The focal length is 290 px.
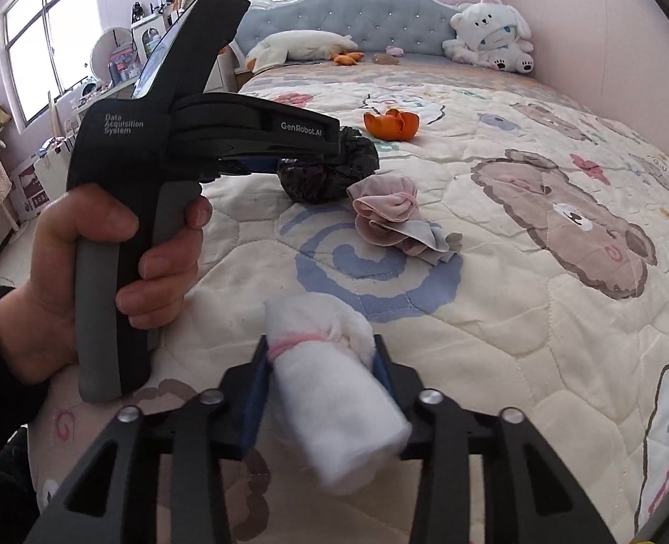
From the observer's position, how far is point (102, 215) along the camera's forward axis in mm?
79

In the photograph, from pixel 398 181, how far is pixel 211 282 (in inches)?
5.16

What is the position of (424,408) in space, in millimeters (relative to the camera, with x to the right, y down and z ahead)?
(26, 39, 73)

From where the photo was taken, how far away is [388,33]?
1411 millimetres

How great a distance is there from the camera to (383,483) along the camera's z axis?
88mm

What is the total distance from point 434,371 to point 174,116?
0.151 meters

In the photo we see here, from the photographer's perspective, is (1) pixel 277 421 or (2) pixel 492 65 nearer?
(1) pixel 277 421

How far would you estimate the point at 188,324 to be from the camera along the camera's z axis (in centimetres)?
13.4

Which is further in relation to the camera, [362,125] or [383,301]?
[362,125]

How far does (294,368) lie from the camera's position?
0.297 feet

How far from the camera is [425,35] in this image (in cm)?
140.8

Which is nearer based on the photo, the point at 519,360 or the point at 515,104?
the point at 519,360

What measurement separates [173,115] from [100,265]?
0.069 m

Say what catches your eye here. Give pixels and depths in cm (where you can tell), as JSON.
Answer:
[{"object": "bunched pink cloth", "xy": [388, 215], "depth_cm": 16.2}, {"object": "pink band", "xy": [296, 341]}]

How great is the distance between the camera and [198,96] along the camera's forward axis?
0.277ft

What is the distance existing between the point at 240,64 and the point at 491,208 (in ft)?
6.519

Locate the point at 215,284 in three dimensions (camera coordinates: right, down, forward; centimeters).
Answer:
(-6.8, 0.7, 15.4)

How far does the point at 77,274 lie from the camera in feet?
0.277
